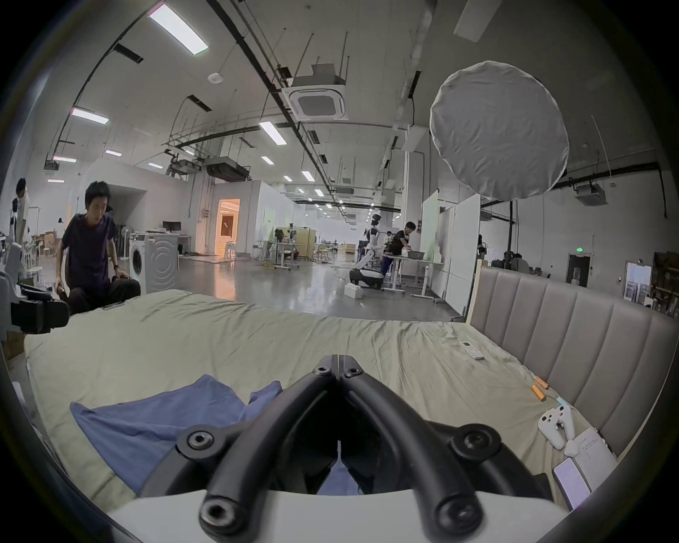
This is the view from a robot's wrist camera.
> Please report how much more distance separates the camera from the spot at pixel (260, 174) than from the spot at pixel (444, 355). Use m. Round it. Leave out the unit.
6.5
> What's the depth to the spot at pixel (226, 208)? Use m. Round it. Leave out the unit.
6.9
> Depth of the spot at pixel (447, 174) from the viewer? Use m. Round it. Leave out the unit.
5.6
